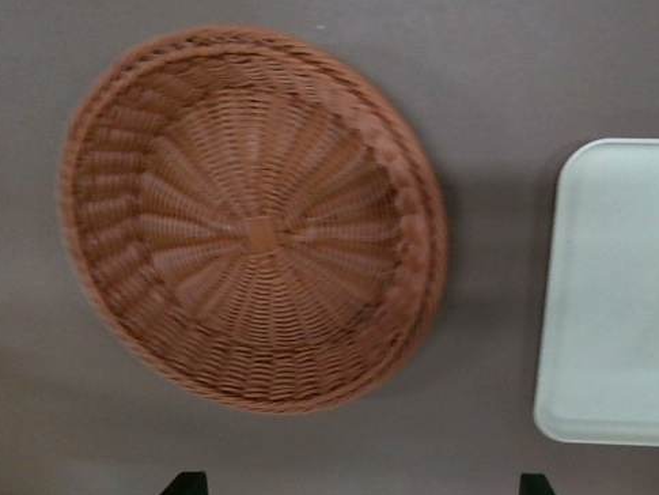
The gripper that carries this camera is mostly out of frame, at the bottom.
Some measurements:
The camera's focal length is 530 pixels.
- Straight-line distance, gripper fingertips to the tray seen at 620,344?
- around 348 millimeters
